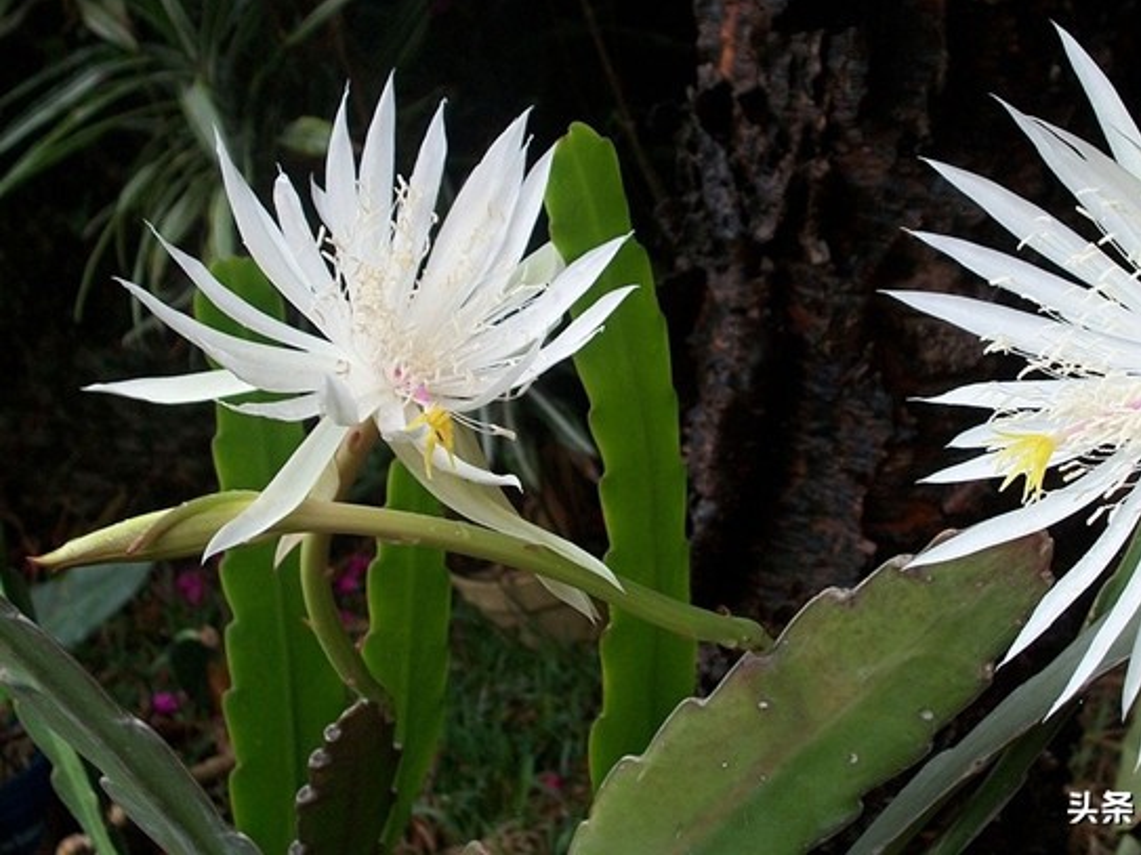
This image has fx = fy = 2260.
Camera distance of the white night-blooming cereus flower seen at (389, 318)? around 61.5 centimeters
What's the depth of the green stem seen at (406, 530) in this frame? around 58.6 centimeters
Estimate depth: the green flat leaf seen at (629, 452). around 70.0 centimeters
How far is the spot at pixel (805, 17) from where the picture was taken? around 79.4 centimeters
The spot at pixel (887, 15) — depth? around 79.6 centimeters
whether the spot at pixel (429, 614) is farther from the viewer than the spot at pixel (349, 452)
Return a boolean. true
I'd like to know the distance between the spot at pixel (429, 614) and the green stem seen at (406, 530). around 17.2 centimeters
